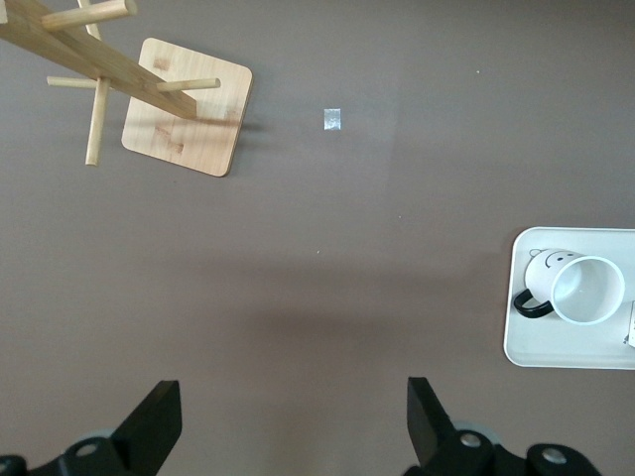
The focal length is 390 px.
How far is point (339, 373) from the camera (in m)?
0.612
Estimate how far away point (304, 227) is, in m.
0.579
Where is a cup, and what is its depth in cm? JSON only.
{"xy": [578, 287], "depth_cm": 57.1}
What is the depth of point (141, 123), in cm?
55.7
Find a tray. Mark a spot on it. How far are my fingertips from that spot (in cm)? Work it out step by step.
Where the fingertips would meet: at (296, 387), depth ~ 16.4 cm
Tray: at (548, 341), depth ~ 59.6 cm
Ahead = object depth - fingertip depth = 59.6 - 16.4 = 43.2 cm
Right of the fingertips ~ 36.6 cm
Down from the fingertips ~ 9.3 cm
Straight-line distance = sqrt(ahead**2 + right**2 + down**2) = sqrt(43.2**2 + 36.6**2 + 9.3**2) = 57.4 cm
